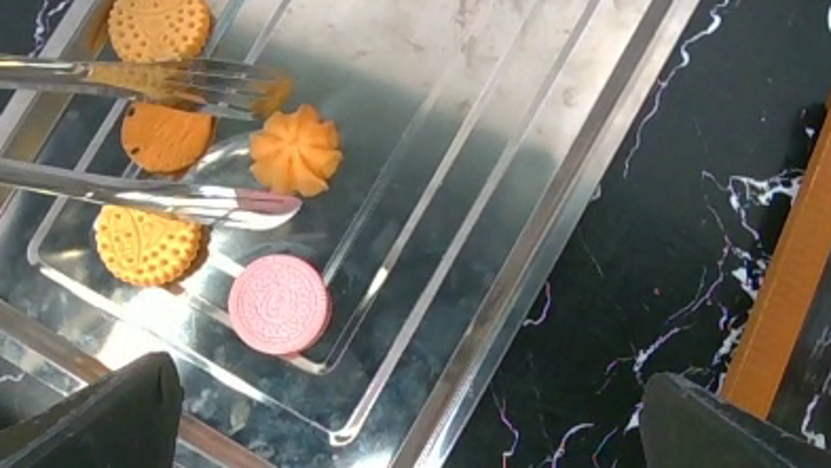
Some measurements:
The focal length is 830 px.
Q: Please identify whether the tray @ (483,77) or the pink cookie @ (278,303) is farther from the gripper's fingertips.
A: The tray.
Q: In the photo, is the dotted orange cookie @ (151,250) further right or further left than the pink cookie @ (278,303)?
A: Left.
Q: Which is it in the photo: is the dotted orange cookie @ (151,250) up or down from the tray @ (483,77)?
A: Down.
